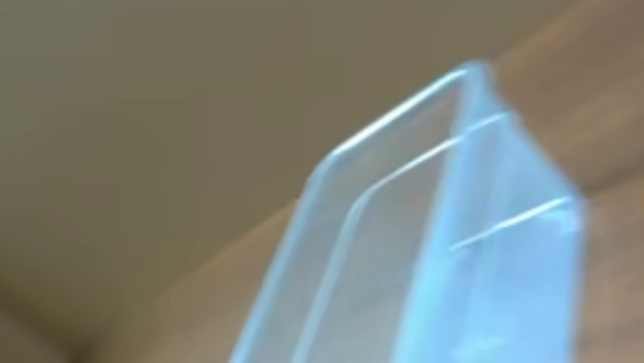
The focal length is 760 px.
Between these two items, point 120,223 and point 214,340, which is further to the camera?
point 120,223

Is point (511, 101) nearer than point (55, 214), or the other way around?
point (511, 101)

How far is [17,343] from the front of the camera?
1004mm

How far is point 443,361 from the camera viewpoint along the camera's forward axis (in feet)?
0.91

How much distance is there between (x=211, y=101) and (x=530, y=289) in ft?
1.43

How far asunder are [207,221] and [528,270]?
1.714ft

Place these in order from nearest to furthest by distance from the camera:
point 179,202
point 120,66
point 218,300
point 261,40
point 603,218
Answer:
1. point 603,218
2. point 261,40
3. point 120,66
4. point 218,300
5. point 179,202

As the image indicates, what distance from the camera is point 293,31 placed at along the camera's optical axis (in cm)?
65.0

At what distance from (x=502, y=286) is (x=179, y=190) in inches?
20.83

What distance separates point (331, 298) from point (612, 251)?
5.71 inches

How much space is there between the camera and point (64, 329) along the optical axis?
1.01m

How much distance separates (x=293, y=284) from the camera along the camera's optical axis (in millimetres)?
413

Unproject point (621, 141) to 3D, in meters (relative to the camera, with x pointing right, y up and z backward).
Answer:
(0.163, 0.021, -0.432)

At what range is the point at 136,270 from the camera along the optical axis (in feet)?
2.97

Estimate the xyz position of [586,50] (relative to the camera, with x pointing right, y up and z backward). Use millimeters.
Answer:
(177, 88, -531)

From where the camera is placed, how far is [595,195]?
16.44 inches

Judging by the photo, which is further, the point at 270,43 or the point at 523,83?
the point at 270,43

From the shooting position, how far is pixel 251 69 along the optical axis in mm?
683

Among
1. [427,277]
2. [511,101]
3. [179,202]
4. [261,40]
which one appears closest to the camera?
[427,277]

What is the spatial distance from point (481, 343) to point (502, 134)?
11.7 centimetres

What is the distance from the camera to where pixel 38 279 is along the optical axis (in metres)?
0.96

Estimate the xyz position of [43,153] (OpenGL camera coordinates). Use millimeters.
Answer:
(-304, 31, -806)

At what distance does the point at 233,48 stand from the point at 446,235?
1.357ft
